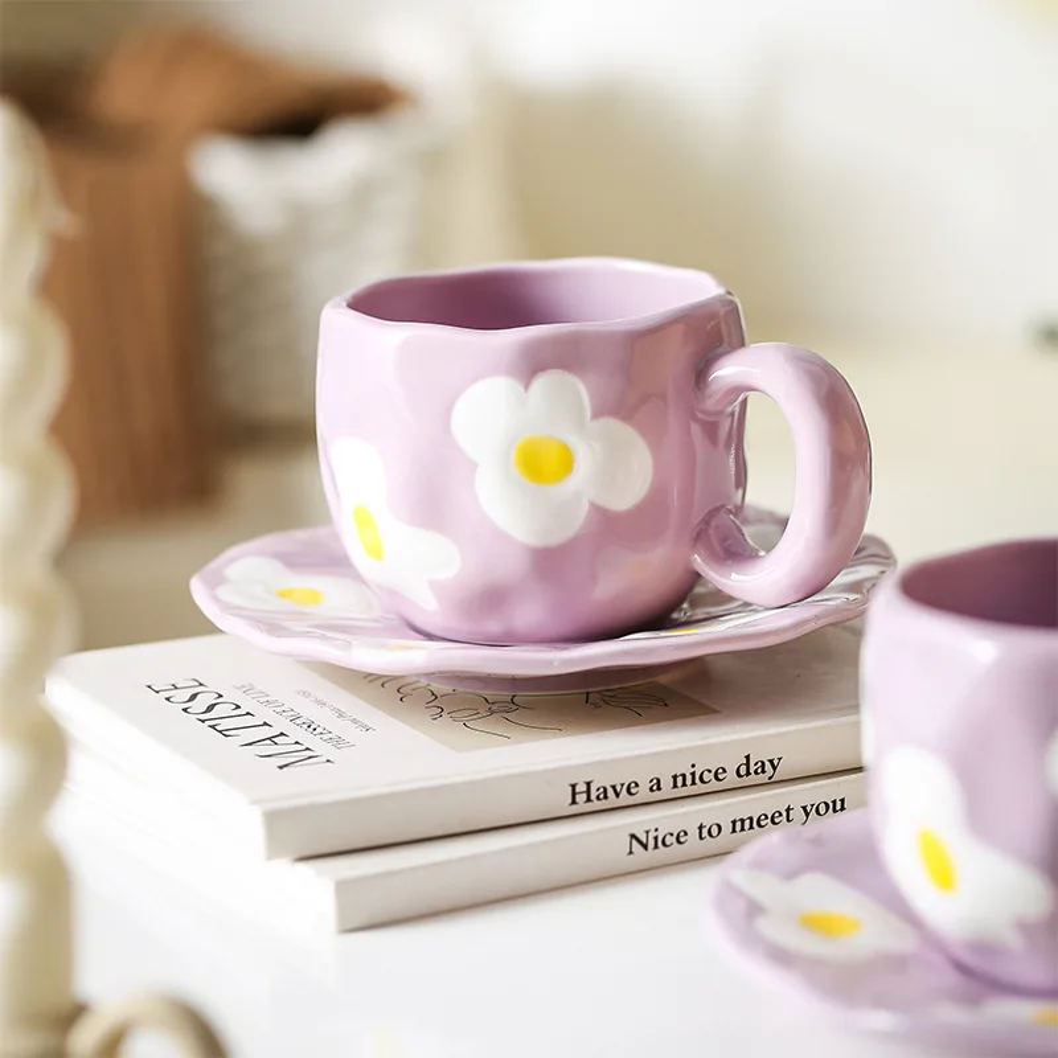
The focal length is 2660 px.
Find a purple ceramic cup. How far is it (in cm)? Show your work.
Position in the image: (571, 448)
Endpoints: (318, 425), (869, 476)
Size in the image = sqrt((869 - 318)^2 + (476 - 425)^2) = 553 px
True size: about 11.2 cm
Depth = focal length * true size / size in the image = 2660 * 11.2 / 553 = 53.9 cm
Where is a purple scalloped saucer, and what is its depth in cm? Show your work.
Position in the image: (360, 635)
Endpoints: (201, 609), (857, 614)
Size in the image = sqrt((857 - 201)^2 + (614 - 609)^2) = 656 px
True size: about 13.8 cm
Depth = focal length * true size / size in the image = 2660 * 13.8 / 656 = 56.0 cm
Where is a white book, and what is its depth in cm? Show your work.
Position in the image: (443, 745)
Endpoints: (73, 738), (853, 732)
Size in the image = sqrt((853 - 73)^2 + (738 - 732)^2) = 780 px
True size: about 15.6 cm
Depth = focal length * true size / size in the image = 2660 * 15.6 / 780 = 53.2 cm
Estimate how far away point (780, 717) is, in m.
0.54
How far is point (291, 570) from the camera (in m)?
0.60
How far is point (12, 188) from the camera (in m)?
0.44
